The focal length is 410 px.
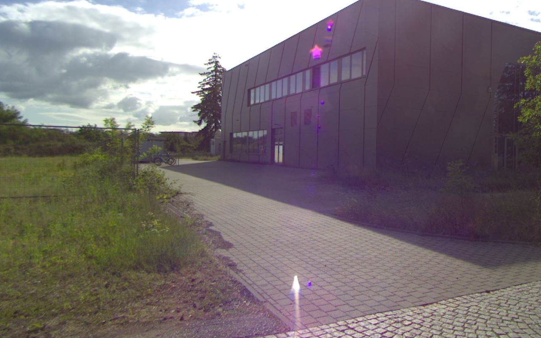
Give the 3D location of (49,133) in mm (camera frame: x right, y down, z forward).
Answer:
(-31824, -5053, 63795)

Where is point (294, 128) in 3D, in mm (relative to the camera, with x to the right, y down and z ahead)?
(1877, -2941, 30968)

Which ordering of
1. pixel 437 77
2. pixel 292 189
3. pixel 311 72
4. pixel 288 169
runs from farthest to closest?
pixel 311 72, pixel 437 77, pixel 288 169, pixel 292 189

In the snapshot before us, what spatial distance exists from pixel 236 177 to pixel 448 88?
49.9 feet

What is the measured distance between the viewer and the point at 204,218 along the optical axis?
8.30 meters

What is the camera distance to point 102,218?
24.3 feet

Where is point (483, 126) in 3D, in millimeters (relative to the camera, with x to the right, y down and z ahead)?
(14103, -2656, 25832)

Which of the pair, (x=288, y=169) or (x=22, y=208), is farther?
(x=288, y=169)

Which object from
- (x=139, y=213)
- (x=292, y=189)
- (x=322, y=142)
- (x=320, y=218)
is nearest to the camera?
(x=139, y=213)

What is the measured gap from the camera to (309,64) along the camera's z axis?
29.8m

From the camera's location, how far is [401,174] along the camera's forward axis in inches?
582

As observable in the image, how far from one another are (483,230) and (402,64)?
1749 centimetres

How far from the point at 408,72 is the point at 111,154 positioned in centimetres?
1646

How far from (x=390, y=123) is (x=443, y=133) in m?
4.29

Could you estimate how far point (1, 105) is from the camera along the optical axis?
6989cm

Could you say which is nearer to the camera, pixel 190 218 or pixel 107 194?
pixel 190 218

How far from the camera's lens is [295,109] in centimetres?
3137

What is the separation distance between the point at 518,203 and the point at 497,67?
828 inches

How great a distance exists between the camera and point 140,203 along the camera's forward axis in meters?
8.97

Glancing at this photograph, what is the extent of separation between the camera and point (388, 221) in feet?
26.7

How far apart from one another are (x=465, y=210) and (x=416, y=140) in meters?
16.3

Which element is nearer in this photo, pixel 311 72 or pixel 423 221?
pixel 423 221

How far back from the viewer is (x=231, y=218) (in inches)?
326
